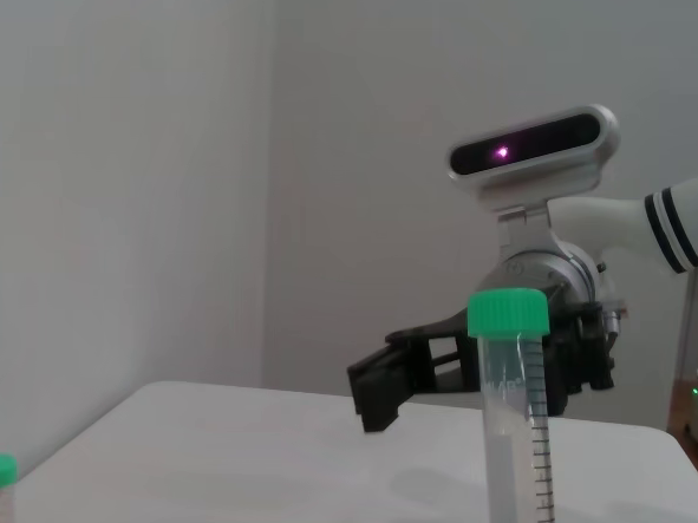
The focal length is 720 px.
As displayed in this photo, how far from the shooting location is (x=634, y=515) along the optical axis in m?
0.590

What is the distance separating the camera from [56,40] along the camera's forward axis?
23.32 inches

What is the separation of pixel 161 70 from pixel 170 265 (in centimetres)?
22.0

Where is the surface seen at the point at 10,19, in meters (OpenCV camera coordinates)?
(-0.250, -0.179, 0.534)

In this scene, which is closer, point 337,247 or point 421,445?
point 421,445

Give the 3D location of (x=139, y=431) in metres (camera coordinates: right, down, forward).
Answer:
(-0.198, 0.162, 0.688)

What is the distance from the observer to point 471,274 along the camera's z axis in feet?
3.787

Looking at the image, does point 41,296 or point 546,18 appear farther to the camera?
point 546,18

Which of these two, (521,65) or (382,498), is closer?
(382,498)

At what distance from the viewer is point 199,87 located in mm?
872

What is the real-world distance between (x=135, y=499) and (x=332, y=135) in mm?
700

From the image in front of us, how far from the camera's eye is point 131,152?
729 mm

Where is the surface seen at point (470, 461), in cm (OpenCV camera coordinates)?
(11.2, 18.5, 67.0)

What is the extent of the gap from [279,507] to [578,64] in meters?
0.798

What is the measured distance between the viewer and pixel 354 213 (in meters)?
1.159

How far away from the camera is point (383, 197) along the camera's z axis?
1.147 m

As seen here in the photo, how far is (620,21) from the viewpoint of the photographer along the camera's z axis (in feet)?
3.442

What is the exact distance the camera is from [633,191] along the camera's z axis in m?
1.089

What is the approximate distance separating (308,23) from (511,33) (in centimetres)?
30.6

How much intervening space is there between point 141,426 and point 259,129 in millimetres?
541

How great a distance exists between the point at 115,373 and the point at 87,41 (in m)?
0.325
